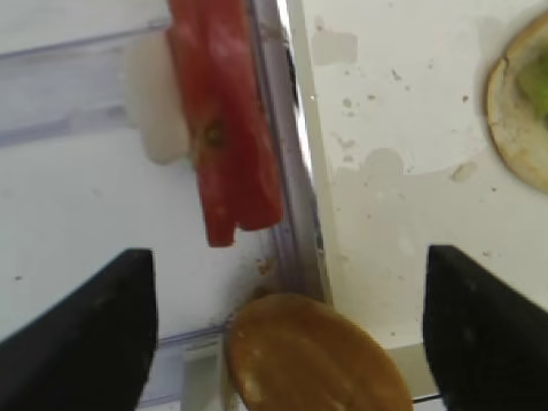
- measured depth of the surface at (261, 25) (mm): 206
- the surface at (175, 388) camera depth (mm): 276
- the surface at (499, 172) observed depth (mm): 236
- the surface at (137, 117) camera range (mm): 158
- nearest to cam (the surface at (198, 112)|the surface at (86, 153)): surface at (198, 112)
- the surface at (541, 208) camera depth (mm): 245
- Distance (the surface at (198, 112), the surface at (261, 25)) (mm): 62
